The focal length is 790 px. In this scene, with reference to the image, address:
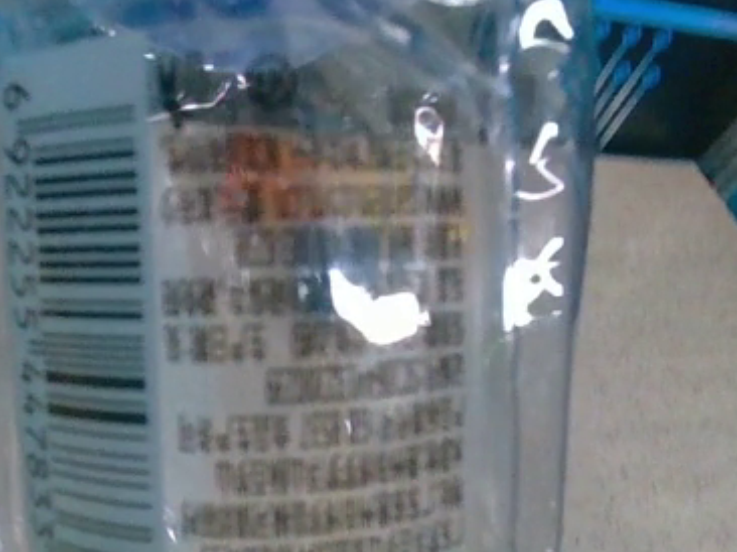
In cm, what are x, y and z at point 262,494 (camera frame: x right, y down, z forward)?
(-0.9, 1.8, 6.2)

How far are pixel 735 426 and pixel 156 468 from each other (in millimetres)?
672

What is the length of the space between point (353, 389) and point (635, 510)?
0.54m

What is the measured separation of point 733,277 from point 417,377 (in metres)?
0.80

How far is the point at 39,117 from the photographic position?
0.07 metres

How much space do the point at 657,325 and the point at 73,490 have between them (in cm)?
69.2

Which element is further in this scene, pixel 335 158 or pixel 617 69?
pixel 617 69

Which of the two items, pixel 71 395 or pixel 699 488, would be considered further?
pixel 699 488

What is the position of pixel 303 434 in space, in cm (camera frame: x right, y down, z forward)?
(-0.5, 1.3, 6.3)

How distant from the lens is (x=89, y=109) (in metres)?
0.06

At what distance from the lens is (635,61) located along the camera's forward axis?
2.592 feet

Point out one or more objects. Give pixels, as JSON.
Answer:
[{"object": "clear bottle", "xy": [266, 355]}]

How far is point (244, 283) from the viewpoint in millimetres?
63

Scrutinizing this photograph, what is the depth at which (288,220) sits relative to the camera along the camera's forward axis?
0.06 meters

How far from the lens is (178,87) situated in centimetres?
6.3

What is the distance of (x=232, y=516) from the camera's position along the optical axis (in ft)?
0.20

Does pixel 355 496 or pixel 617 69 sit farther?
pixel 617 69

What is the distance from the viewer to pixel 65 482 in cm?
6.4
